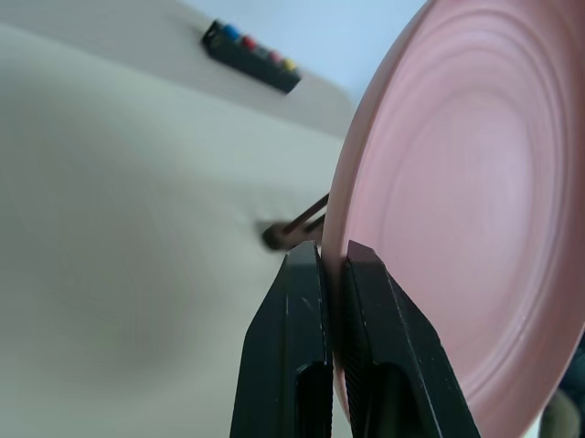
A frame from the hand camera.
Question: which of the point at (248, 77) and the point at (493, 113) does the camera see from farther away
Answer: The point at (248, 77)

Question: Check: the point at (441, 41) nearer than 7 inches to camera? Answer yes or no.
Answer: Yes

Question: What's the spatial distance between the point at (441, 41) and the point at (493, 113)? Round it.
Answer: 2 inches

Question: How far does the point at (438, 59) sit from the point at (267, 261)? Round it.
Answer: 10 inches

Question: Which of the point at (267, 261) and the point at (538, 307) is the camera farther from?
Answer: The point at (267, 261)

Question: What's the spatial distance between the point at (511, 138) and the point at (538, 307)? Round it.
Answer: 4 inches

Question: Which is closer to where the photo was taken from, the point at (438, 59) or the point at (511, 138)?
Answer: The point at (438, 59)

